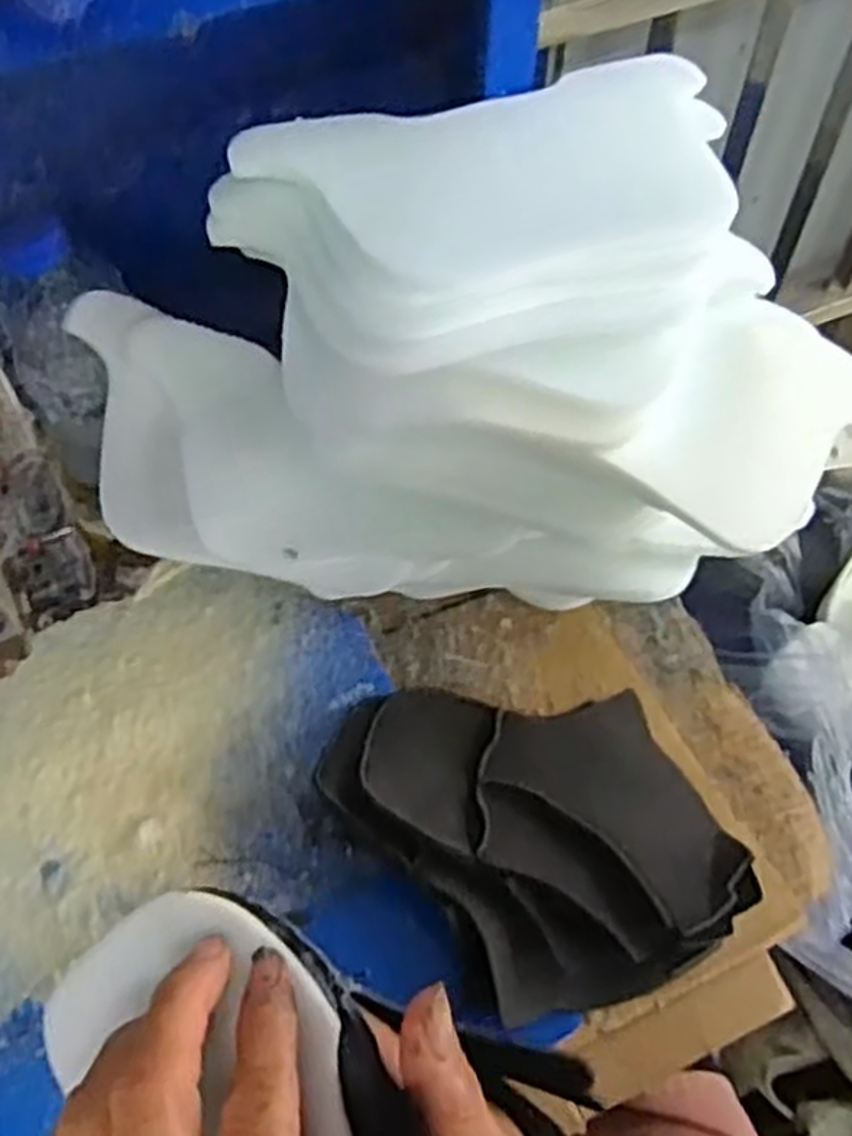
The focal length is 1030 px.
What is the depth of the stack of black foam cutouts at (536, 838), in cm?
52.2
